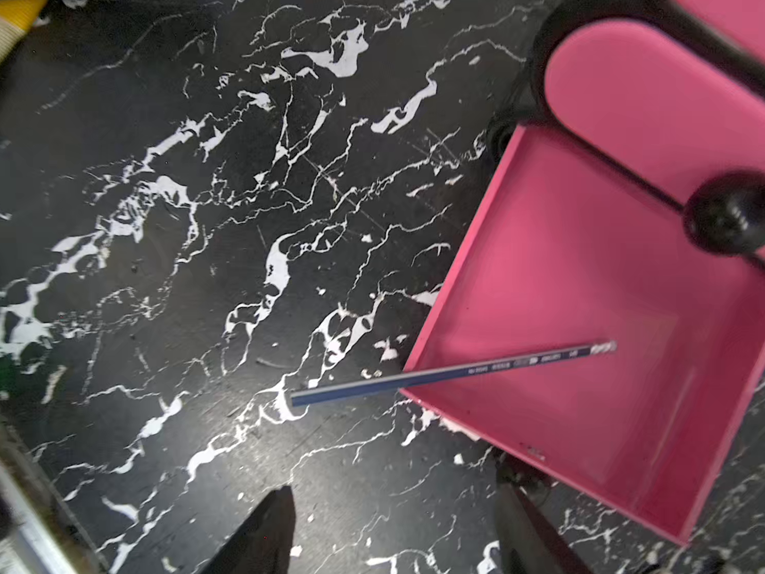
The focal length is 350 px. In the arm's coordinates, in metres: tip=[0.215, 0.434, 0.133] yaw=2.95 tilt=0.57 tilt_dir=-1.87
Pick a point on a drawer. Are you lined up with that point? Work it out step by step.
Drawer: at (561, 252)
Going straight down, the gripper lands at: (386, 419)
Error right in the image ≈ 0.107 m
Error up in the image ≈ 0.096 m
Image right, in the arm's axes = (cos(yaw), sin(yaw)) = (cos(2.95), sin(2.95)) = (-0.982, 0.190)
Image up, in the arm's axes = (-sin(yaw), cos(yaw)) = (-0.190, -0.982)
Move = error right · image right + error up · image up = 0.107 · (-0.982, 0.190) + 0.096 · (-0.190, -0.982) = (-0.123, -0.074) m
Goal = tip + move = (0.215, 0.434) + (-0.123, -0.074) = (0.092, 0.360) m
Length of the move = √((-0.123)² + (-0.074)²) = 0.144 m
Lined up (within 0.02 m)? 0.144 ≥ 0.02, so no
